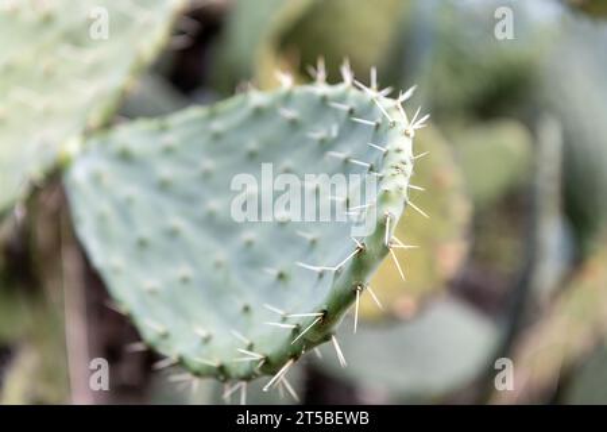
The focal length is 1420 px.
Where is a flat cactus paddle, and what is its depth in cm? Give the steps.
Position in the image: (224, 254)
Edge pixels: (105, 281), (424, 119)
Size in the image = √((424 − 105)² + (281 − 119)²) = 358 px
Actual size ≈ 22.0 cm
Depth = focal length × actual size ÷ size in the image = 1420 × 22.0 ÷ 358 = 87.3 cm
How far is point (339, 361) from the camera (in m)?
1.173
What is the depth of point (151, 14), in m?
1.011
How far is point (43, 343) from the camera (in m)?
1.069
